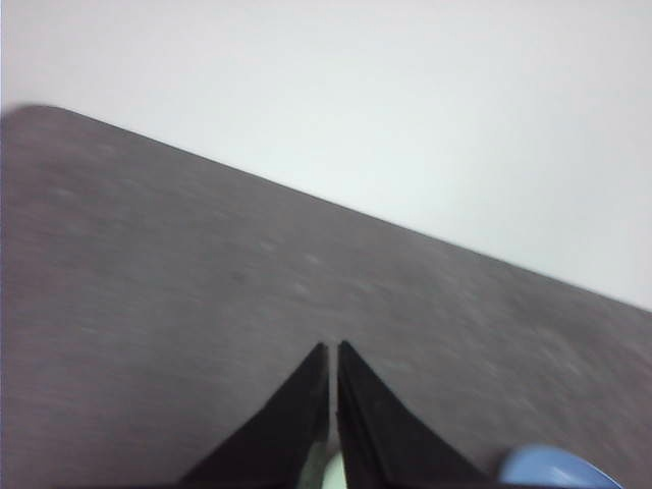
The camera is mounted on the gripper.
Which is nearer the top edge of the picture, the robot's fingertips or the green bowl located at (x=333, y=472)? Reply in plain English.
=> The robot's fingertips are closer to the top edge than the green bowl located at (x=333, y=472).
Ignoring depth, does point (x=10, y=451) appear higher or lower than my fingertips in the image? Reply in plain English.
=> In the image, point (x=10, y=451) appears lower than the fingertips.
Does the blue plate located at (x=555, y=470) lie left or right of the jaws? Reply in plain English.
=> Right, that's it.
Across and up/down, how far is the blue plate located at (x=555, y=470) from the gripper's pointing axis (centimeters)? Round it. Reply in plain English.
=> The alignment correction needed for the blue plate located at (x=555, y=470) in gripper coordinates is 22 centimeters to the right and 30 centimeters down.
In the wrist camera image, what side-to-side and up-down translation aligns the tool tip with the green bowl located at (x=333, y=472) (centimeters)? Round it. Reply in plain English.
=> Shift 0 centimeters to the left and 22 centimeters down.
